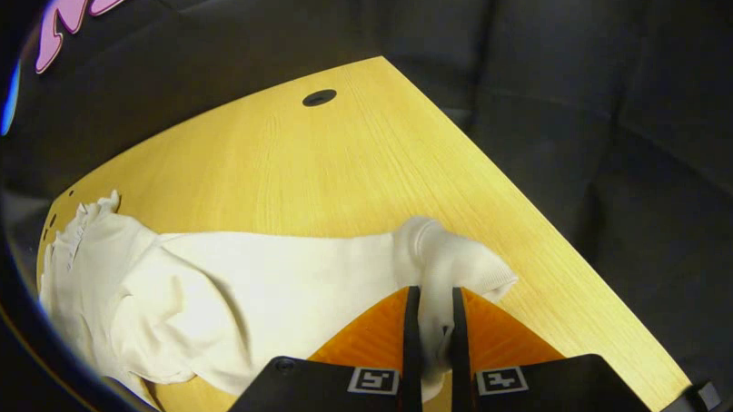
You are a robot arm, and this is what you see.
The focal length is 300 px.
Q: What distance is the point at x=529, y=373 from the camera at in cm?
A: 6.1 centimetres
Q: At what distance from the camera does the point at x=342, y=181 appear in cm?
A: 25.6 centimetres
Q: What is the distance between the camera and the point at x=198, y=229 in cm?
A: 25.9 centimetres
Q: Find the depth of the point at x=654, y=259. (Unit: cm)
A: 31.6 centimetres
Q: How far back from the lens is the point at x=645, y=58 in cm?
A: 23.7 centimetres
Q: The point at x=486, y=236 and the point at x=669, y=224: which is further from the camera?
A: the point at x=669, y=224
